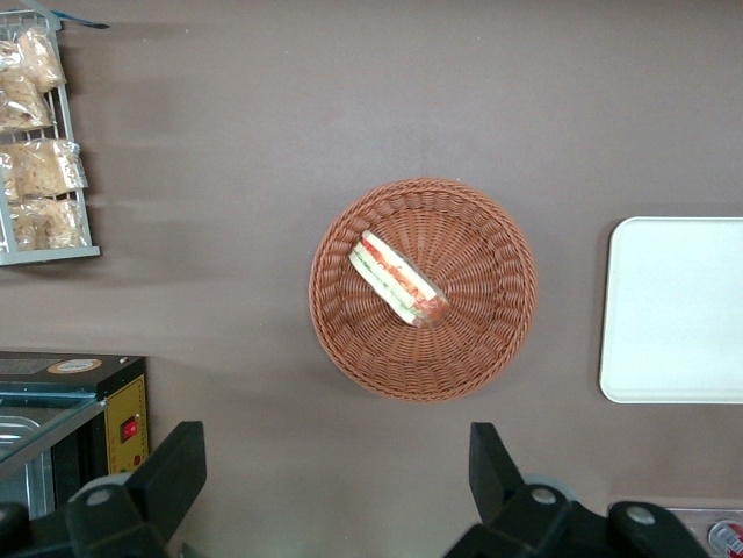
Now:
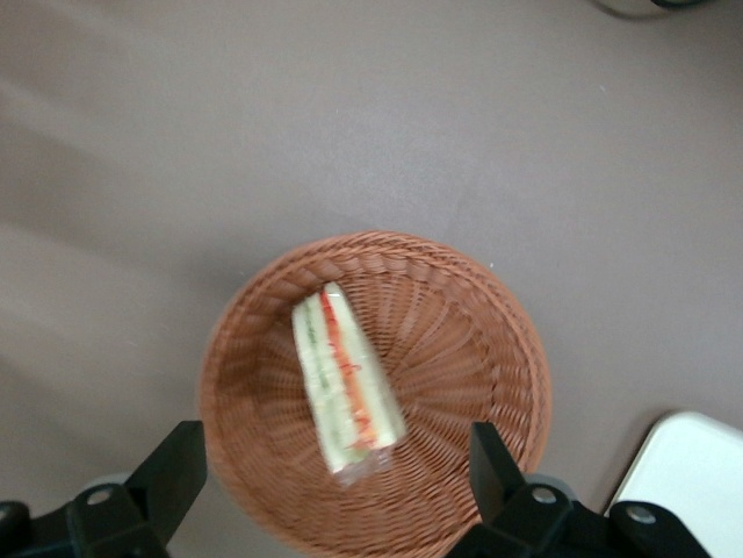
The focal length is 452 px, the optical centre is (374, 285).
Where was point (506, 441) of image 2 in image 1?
[514, 281]
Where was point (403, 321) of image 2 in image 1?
[418, 236]
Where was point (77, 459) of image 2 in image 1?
[259, 411]
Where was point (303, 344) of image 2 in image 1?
[363, 271]
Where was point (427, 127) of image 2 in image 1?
[381, 113]
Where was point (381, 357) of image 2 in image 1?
[414, 265]
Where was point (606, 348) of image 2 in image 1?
[556, 198]
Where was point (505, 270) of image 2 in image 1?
[468, 178]
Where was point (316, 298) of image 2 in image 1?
[359, 244]
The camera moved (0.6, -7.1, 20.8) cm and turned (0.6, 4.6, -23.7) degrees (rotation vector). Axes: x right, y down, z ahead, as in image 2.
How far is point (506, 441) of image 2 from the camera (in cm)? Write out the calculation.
Match in image 1: (514, 281)
Lens distortion: small
With the camera's turn undone = (514, 281) rotated by (-0.6, -4.6, 23.7) degrees = (465, 334)
Parallax in y = 334 − 441 = -107 px
Pixels from centre = 334 − 285 = 49 px
Depth = (focal length × move down − pixels from centre × move ahead) / parallax = (452 × (-7.1) − 49 × 20.8) / (-107) = (-3209.2 − 1019.2) / (-107) = -4228.4 / (-107) = 39.5 cm
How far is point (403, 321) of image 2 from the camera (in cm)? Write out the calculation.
Match in image 1: (418, 236)
Lens distortion: small
With the camera's turn undone = (418, 236) rotated by (-0.6, -4.6, 23.7) degrees = (397, 255)
Parallax in y = 255 − 321 = -66 px
Pixels from centre = 255 − 285 = -30 px
Depth = (focal length × move down − pixels from centre × move ahead) / parallax = (452 × (-7.1) − (-30) × 20.8) / (-66) = (-3209.2 − (-624)) / (-66) = -2585.2 / (-66) = 39.2 cm
